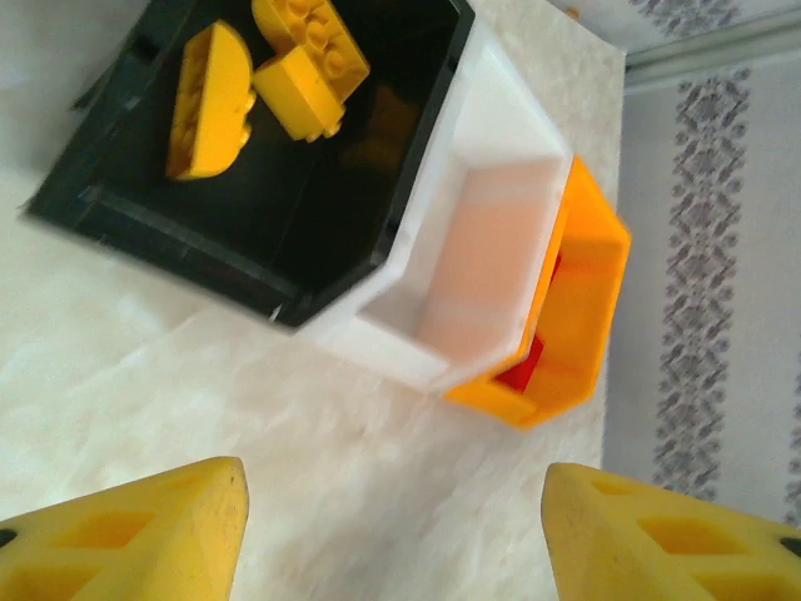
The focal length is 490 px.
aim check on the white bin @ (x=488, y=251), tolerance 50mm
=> No
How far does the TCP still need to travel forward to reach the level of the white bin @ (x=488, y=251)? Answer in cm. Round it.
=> Roughly 25cm.
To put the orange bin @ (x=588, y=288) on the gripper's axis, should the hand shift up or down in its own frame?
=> Move down.
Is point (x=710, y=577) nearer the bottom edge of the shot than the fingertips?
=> Yes.
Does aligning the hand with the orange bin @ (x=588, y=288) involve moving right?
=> Yes
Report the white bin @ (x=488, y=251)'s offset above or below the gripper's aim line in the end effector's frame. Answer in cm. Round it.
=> It's 4cm down.
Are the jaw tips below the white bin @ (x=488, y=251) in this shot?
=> Yes.
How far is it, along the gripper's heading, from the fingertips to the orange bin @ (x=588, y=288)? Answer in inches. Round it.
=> Around 12in to go.
